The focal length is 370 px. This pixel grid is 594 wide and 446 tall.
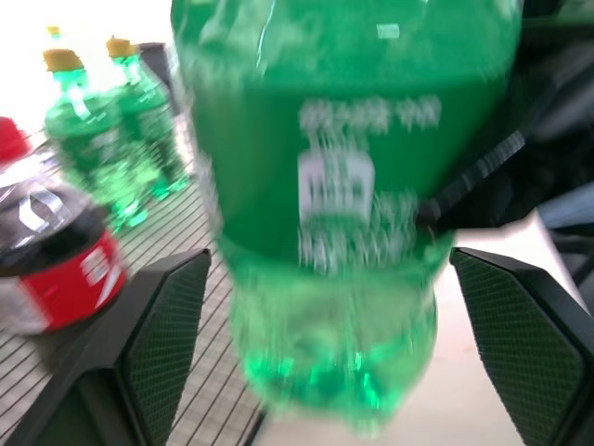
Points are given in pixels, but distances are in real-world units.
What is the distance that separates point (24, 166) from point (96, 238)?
4.4 centimetres

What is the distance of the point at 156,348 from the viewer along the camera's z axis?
0.221 ft

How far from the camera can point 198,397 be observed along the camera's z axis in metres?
0.21

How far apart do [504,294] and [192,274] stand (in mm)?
70

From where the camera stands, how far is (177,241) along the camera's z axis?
331 millimetres

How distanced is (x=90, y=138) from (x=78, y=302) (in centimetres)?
17.3

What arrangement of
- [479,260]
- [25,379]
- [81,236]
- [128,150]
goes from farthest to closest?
[128,150] → [25,379] → [81,236] → [479,260]

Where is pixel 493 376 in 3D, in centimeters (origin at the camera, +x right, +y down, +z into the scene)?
(4.6, 3.6, 8.5)

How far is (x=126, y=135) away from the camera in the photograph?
0.32 metres

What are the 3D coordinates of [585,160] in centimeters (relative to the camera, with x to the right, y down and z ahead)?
(5.9, -1.3, 7.3)

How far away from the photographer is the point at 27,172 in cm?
16.0

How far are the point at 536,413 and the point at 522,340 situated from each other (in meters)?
0.01

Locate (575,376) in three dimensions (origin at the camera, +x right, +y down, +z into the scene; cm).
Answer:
(4.6, 2.5, 5.9)

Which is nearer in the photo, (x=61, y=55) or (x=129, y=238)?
(x=61, y=55)

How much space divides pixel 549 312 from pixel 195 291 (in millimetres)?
75

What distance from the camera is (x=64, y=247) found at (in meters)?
0.17

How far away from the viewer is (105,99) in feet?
0.98

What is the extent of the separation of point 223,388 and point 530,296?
183 mm

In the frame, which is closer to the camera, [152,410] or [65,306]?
[152,410]

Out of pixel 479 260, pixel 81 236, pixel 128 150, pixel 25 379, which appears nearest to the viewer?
pixel 479 260

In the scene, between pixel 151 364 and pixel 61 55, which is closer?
pixel 151 364

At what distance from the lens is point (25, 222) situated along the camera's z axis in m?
0.16

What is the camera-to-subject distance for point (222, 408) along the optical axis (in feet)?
0.66
